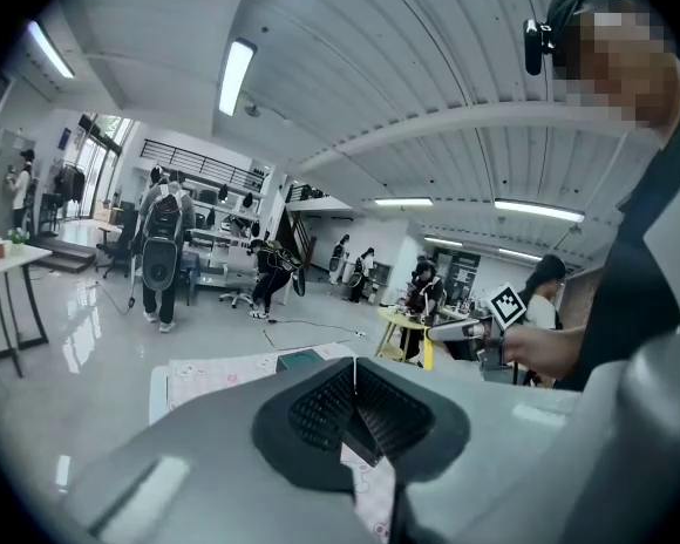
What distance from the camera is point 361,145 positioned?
2055mm

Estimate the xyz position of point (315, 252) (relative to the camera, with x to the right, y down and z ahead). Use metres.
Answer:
(-0.796, -0.638, 5.829)

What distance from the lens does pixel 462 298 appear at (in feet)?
12.425

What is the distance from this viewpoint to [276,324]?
2.457 metres

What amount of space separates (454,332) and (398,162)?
2.926 m

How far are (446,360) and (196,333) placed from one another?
3595 millimetres

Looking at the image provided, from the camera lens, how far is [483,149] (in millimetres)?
1430

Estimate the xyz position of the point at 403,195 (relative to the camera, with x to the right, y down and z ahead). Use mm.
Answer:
(1382, -1691, 3561)

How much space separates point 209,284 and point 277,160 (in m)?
2.677

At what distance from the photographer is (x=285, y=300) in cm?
326.9

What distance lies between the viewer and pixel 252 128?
2344 millimetres

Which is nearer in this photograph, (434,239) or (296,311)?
(296,311)

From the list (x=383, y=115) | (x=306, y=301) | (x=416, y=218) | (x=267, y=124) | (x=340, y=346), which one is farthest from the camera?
(x=416, y=218)

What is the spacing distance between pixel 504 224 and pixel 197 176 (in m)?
5.877

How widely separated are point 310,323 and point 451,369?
94.27 inches

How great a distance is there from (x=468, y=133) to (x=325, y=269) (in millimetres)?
4809

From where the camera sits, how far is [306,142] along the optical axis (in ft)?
8.430

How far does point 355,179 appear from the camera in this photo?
3551 mm

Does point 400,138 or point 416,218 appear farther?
point 416,218

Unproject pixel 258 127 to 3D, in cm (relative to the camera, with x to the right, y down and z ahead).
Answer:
(-135.4, -234.2, 229.9)

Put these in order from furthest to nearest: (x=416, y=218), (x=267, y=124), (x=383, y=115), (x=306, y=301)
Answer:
(x=416, y=218) > (x=306, y=301) > (x=267, y=124) > (x=383, y=115)

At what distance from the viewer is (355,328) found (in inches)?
121.05

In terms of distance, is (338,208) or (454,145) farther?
(338,208)
